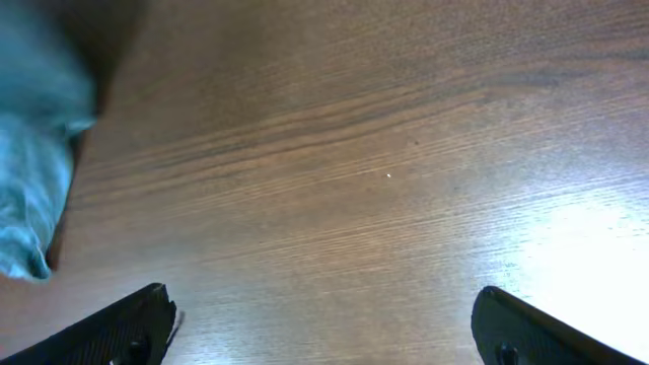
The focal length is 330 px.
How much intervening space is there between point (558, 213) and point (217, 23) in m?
0.285

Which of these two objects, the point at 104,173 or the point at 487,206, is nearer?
the point at 487,206

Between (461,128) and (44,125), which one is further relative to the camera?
(44,125)

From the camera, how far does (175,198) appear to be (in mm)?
283

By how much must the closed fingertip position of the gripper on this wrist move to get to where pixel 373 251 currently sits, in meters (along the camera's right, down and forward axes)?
(0.041, 0.020, 0.163)

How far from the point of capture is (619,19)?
203 millimetres

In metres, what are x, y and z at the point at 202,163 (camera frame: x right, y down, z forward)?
(-0.099, -0.015, 0.273)

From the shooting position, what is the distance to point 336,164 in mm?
252

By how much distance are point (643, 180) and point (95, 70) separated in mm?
419

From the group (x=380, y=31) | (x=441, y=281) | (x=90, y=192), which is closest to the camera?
(x=380, y=31)

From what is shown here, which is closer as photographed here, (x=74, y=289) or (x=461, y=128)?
(x=461, y=128)

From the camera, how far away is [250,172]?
0.266 meters

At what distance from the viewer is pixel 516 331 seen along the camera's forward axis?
75 mm

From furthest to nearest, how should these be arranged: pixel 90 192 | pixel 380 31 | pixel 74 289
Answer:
pixel 74 289 → pixel 90 192 → pixel 380 31

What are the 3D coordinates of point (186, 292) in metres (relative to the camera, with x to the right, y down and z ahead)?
(-0.123, 0.101, 0.297)

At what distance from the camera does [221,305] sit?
0.292 metres

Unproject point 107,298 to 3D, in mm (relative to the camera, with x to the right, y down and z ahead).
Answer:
(-207, 113, 315)

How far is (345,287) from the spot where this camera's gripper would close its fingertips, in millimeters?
181

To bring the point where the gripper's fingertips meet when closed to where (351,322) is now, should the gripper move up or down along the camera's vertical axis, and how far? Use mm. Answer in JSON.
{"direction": "down", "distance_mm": 82}

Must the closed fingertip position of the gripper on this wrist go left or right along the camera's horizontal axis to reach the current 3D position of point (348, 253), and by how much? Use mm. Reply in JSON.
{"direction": "right", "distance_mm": 22}

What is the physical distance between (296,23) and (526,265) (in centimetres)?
24.3

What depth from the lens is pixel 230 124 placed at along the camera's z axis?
0.861 ft

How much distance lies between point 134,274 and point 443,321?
0.275m

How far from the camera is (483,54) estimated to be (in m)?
0.220

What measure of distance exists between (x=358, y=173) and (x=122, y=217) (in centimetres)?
21.7

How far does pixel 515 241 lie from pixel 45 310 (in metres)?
0.443

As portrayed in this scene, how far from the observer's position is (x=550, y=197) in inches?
8.94
